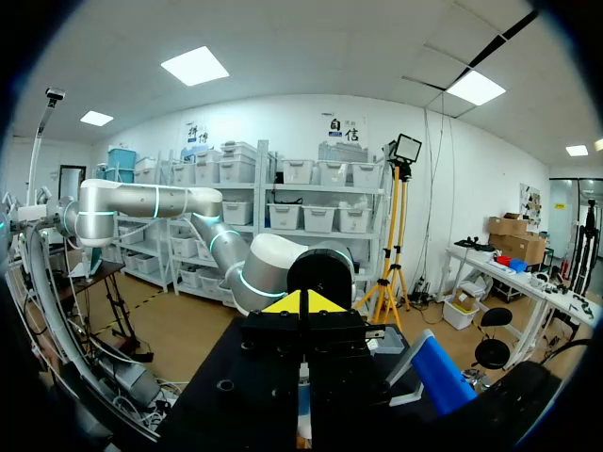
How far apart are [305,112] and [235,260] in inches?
90.87

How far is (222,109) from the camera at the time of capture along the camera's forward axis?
229.7 centimetres

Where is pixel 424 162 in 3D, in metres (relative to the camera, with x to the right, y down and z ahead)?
(1.549, -0.754, 2.186)

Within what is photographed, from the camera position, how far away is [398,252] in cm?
187.8

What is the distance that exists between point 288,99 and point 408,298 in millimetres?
3076

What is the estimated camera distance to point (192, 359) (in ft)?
3.598

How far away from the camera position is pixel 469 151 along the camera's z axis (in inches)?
82.89

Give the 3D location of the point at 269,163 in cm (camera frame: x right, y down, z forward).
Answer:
(-38.5, -61.1, 205.6)

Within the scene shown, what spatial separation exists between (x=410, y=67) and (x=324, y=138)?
134.4 centimetres

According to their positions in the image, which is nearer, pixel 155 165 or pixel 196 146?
pixel 155 165

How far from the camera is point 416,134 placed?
215.6 cm

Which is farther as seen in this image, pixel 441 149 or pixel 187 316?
pixel 441 149

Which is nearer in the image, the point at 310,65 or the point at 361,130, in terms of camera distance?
the point at 310,65

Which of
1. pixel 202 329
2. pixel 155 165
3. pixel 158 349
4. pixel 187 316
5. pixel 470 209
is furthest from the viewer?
pixel 470 209

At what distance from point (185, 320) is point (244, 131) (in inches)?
92.14

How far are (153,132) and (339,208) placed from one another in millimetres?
3288

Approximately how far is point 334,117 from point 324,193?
3.247 feet

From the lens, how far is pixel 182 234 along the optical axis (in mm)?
2150

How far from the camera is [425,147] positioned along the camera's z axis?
216.5cm

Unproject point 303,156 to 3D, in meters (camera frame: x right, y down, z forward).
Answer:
(-0.023, -0.754, 2.284)

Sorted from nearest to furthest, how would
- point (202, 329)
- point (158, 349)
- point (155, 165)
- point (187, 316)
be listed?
point (158, 349) < point (202, 329) < point (187, 316) < point (155, 165)

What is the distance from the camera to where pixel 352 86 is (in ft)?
6.338

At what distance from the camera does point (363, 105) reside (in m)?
2.171
